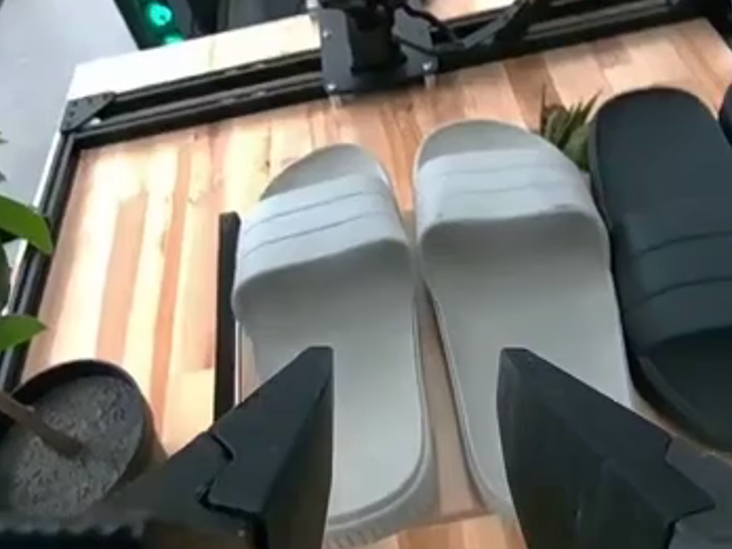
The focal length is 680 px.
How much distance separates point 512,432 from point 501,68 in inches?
28.24

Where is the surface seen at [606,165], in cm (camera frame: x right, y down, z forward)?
(13.4, -6.1, 37.7)

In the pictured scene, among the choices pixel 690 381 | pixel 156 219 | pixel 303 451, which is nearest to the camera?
pixel 303 451

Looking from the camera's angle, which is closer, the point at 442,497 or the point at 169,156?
the point at 442,497

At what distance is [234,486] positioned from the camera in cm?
6.2

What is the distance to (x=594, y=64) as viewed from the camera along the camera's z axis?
2.390 ft

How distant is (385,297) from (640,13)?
22.66 inches

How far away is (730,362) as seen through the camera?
0.30 m

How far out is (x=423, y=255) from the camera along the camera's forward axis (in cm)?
35.6

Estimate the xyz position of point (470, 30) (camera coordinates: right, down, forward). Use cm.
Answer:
(11.9, -27.9, 77.3)

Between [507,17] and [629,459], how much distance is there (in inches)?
29.36

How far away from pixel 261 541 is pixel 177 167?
74.6cm

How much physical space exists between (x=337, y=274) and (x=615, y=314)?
139 mm

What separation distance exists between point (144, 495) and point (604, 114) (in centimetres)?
40.3

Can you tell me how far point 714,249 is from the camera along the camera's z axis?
1.035 feet

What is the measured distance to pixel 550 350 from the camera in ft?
1.10

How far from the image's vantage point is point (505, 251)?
0.35 meters

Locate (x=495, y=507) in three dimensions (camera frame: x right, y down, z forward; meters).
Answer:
(0.058, 0.104, 0.304)

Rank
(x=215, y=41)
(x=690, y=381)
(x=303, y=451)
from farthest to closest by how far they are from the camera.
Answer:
1. (x=215, y=41)
2. (x=690, y=381)
3. (x=303, y=451)

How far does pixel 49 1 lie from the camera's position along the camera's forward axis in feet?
10.31

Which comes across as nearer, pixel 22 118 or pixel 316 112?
pixel 316 112

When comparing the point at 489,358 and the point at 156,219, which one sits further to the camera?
the point at 156,219

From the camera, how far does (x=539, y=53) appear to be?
75.7 cm
